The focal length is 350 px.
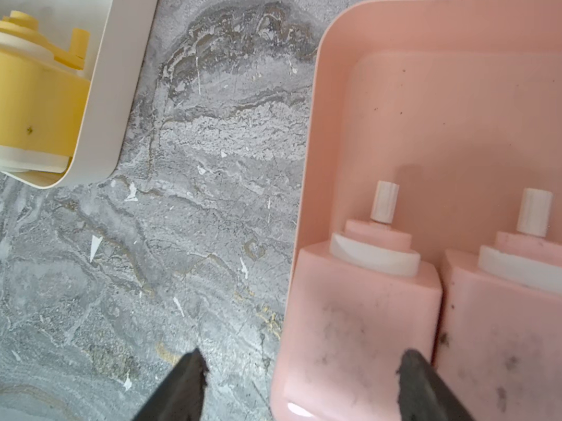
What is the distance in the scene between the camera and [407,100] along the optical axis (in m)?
0.189

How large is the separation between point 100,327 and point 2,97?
0.157 metres

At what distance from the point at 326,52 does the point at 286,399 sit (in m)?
0.145

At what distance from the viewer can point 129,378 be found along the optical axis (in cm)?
26.2

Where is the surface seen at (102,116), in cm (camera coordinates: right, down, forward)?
(-11.9, -6.0, 23.9)

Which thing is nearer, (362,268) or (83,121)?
(362,268)

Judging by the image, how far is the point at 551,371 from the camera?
0.333ft

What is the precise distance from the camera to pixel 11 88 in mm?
200

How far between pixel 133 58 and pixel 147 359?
19.7 cm

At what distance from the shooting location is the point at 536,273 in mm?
107

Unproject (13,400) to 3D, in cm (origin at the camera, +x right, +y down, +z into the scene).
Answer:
(-20.8, 13.7, 30.4)

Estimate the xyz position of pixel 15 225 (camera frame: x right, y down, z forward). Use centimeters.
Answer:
(-21.9, 0.9, 30.8)

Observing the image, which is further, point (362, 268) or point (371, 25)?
point (371, 25)

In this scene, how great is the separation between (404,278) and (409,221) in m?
0.073

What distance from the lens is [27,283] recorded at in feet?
0.988

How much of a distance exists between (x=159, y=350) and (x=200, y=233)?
79 millimetres

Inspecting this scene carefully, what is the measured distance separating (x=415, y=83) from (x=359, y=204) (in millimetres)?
72

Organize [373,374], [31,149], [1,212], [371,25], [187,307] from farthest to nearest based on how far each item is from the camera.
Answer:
[1,212], [187,307], [31,149], [371,25], [373,374]

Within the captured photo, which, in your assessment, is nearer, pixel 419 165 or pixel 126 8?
pixel 419 165

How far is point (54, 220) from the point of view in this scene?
292 mm

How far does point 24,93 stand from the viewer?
0.670ft

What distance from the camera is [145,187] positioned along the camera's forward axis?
0.259m

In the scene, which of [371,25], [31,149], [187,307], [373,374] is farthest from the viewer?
[187,307]
